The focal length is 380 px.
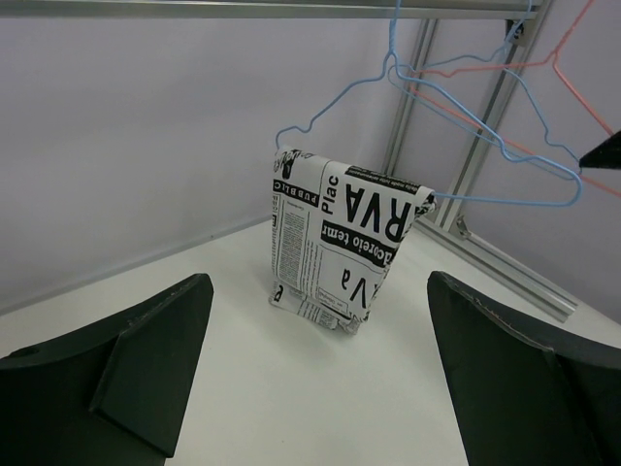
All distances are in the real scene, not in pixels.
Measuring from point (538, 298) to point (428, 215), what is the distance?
0.287 metres

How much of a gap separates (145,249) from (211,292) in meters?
0.649

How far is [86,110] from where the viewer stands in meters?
0.534

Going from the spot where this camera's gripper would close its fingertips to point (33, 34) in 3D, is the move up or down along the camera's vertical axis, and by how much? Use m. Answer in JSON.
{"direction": "up", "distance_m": 0.258}

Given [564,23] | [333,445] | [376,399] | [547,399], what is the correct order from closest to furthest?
[547,399] < [333,445] < [376,399] < [564,23]

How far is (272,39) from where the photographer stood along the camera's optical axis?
66.4cm

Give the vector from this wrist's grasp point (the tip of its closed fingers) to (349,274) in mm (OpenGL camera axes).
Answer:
(48, -38, -387)

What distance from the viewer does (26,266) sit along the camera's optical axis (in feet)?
1.969

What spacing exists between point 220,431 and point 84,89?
1.637ft

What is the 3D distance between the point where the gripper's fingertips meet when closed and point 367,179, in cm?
35.1

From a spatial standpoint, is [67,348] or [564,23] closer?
[67,348]

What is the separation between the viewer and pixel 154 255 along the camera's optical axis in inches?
29.27

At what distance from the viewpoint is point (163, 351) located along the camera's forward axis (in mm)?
105

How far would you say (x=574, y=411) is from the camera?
63 millimetres

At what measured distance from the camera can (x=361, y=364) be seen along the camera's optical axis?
604 mm

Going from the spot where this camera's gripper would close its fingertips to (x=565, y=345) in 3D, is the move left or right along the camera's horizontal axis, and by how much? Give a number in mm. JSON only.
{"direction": "right", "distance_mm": 51}

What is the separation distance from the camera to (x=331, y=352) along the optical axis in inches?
24.21

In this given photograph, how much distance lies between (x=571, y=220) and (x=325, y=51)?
62.1cm

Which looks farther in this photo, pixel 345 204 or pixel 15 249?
pixel 15 249

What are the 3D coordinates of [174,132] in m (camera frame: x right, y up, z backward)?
(-0.240, 0.172, -0.642)

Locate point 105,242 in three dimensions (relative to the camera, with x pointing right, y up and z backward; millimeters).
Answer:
(-374, -15, -669)

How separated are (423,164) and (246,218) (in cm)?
51.2

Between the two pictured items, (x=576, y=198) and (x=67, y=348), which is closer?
(x=67, y=348)

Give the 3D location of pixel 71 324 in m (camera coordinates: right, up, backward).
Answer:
(-0.385, -0.143, -0.591)

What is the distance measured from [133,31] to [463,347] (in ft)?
1.939

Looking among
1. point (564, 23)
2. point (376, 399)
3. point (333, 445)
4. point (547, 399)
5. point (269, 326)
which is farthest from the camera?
point (564, 23)

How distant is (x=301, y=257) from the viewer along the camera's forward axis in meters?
0.588
